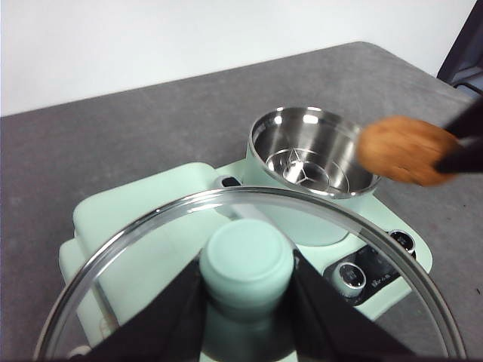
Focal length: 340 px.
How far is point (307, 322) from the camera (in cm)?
8.5
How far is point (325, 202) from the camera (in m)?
0.18
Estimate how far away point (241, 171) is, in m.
0.47
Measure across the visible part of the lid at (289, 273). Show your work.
Actual size ≈ 14.8 cm
Edges: (77, 273), (426, 273)
Apparent size = 426 − 77 = 349 px
